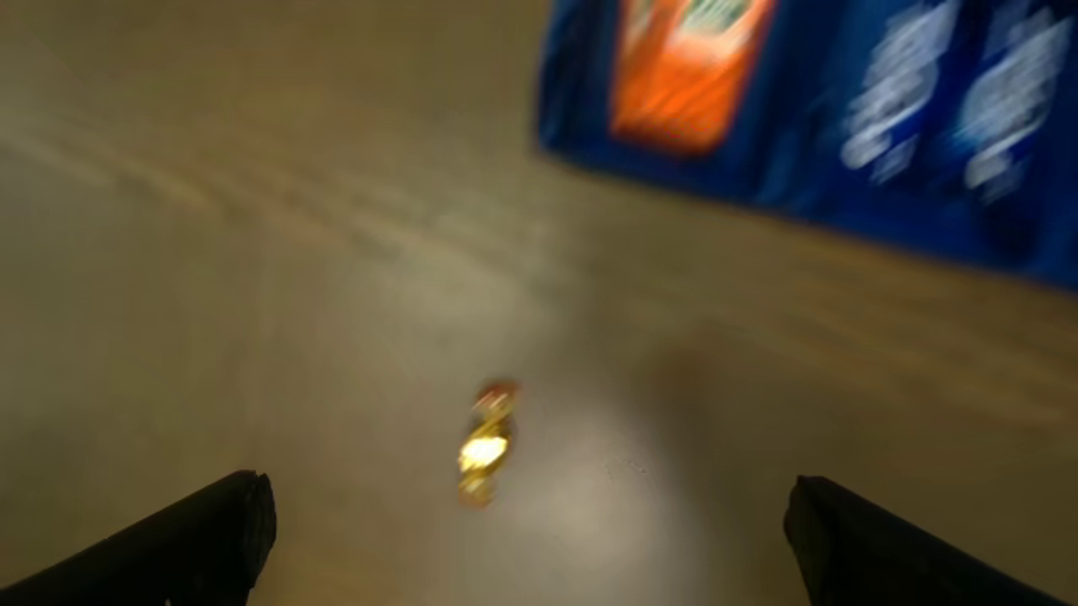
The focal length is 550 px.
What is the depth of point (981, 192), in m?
0.214
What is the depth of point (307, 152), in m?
0.270
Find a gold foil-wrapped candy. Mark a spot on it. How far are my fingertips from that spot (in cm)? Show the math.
Where the fingertips would meet: pixel (537, 477), depth ≈ 9.9 cm
Gold foil-wrapped candy: pixel (484, 451), depth ≈ 26.6 cm
Forward = object depth - fingertip depth = 26.6 - 9.9 = 16.7 cm
Right of the fingertips ≈ -2.5 cm
Down from the fingertips ≈ 3.9 cm
Distance = √(forward² + right² + down²) = √(16.7² + (-2.5)² + 3.9²) = 17.3 cm
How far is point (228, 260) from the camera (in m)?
0.276
